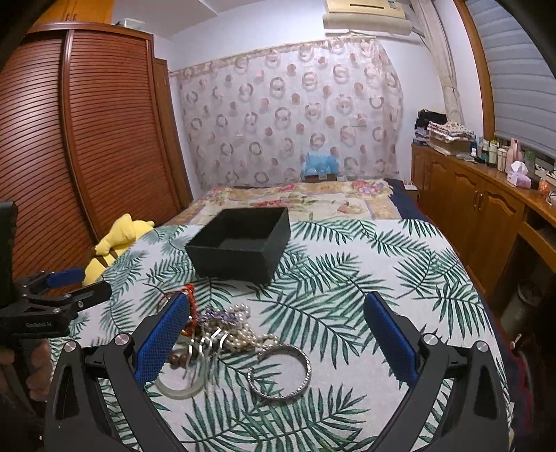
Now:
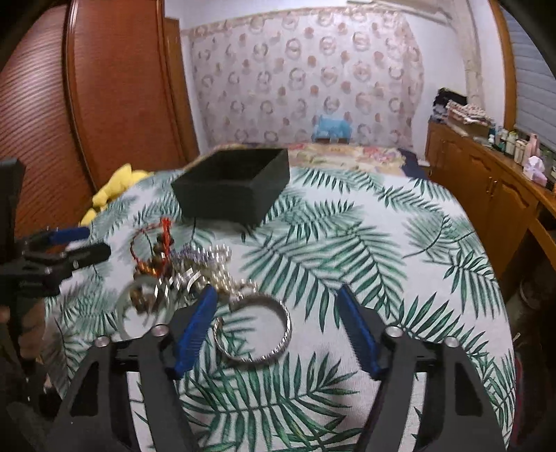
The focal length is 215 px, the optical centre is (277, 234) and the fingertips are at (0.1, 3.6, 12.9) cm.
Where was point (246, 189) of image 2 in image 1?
[257, 253]
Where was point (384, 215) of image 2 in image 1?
[377, 261]
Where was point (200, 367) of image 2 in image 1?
[239, 408]
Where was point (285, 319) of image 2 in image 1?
[305, 362]
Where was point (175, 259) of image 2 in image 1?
[201, 320]
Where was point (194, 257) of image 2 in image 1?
[221, 318]
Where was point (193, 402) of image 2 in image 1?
[237, 436]
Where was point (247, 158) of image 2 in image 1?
[251, 218]
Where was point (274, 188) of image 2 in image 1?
[279, 247]
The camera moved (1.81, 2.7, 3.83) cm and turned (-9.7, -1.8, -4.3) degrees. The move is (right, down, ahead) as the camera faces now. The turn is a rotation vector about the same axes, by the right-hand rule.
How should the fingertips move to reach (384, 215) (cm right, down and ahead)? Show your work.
Same point in image 1: (377, 261)
Lens distortion: too large to triangulate
Depth by eye ≈ 24.8 cm
Right of the camera ≈ 13.6 cm
Down from the camera ≈ -2.5 cm
From the fingertips = (right, down, depth) − fingertips = (13.6, -2.5, 24.8) − (0.1, 3.6, 12.9) = (13.5, -6.1, 11.9) cm
Is that point where the fingertips would close? no
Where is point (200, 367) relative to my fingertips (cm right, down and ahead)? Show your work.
Same point in image 1: (239, 408)
Lens distortion: noticeable, but triangulation still works here
Without the rotation = (239, 408) rotated by (9.7, 1.8, 4.3) degrees = (239, 351)
Disparity in x = 239 − 200 = 39 px
Pixels from centre = 239 − 277 = -38 px
Depth = (focal length × move right − pixels from centre × move ahead) / disparity = (215 × 1.81 − (-38) × 3.83) / 39 = (389.15 − (-145.54)) / 39 = 534.69 / 39 = 13.7 cm
Right of the camera ≈ -6.0 cm
Down from the camera ≈ 10.4 cm
From the fingertips = (right, down, depth) − fingertips = (-6.0, 10.4, 13.7) − (0.1, 3.6, 12.9) = (-6.1, 6.8, 0.8) cm
Is that point where the fingertips would close? no
